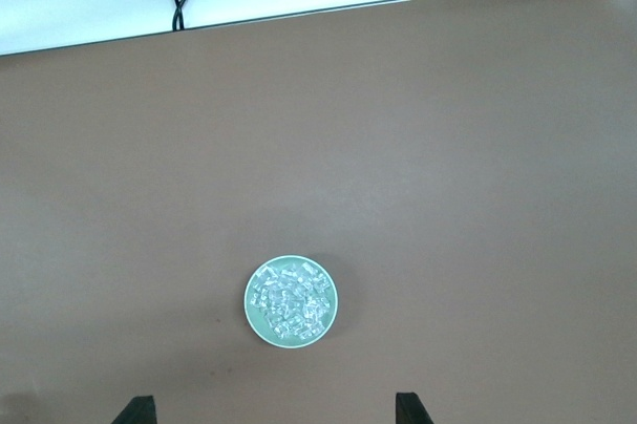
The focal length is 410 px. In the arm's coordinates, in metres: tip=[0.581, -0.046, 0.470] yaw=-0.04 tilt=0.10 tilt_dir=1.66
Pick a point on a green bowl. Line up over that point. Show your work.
Green bowl: at (260, 325)
Going straight down, the gripper lands at: (297, 290)
Gap right in the image: about -0.055 m
Gap up in the image: about -0.052 m
Image right, in the arm's axes = (cos(yaw), sin(yaw)) = (cos(-0.04), sin(-0.04)) = (0.999, -0.040)
Image up, in the arm's axes = (-sin(yaw), cos(yaw)) = (0.040, 0.999)
Move = gap right * image right + gap up * image up = -0.055 * (0.999, -0.040) + (-0.052) * (0.040, 0.999) = (-0.057, -0.050) m
Target = tip + move = (0.581, -0.046) + (-0.057, -0.050) = (0.524, -0.096) m
Distance to move = sqrt((-0.057)^2 + (-0.050)^2) = 0.076 m
Lined up before the move (within 0.02 m)? 0.076 >= 0.02, so no
